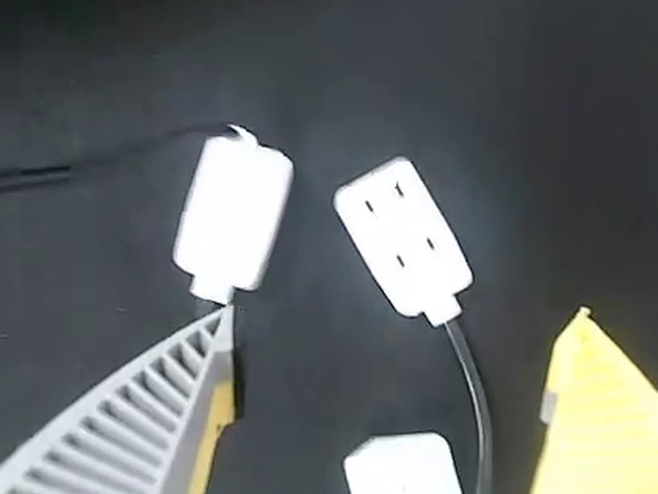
Query: For this image, is point [419, 262] less than 60 cm away from the camera? Write 1 for yes and 0 for no.
Result: 1
Query: I'd like the distance from the camera to point [179, 256]. Report lengths in cm. Reply in plain English.
Result: The scene depth at point [179, 256] is 24.2 cm.
Query: At what distance from the camera does point [137, 85] appear? Report lengths in cm. Reply in plain English.
Result: The camera is separated from point [137, 85] by 26.2 cm.
Query: Depth to point [556, 137], please. Report lengths in cm. Reply in plain English.
Result: Looking through the camera, point [556, 137] is about 26.7 cm away.
Query: Can you tell how far point [401, 488] is from the camera? Report lengths in cm. Reply in plain English.
Result: Along the camera's viewing axis, point [401, 488] is 23.3 cm out.
Query: What's the depth to point [198, 50]? Report lengths in cm. Reply in plain English.
Result: The distance between the camera and point [198, 50] comes out to 26.4 cm.
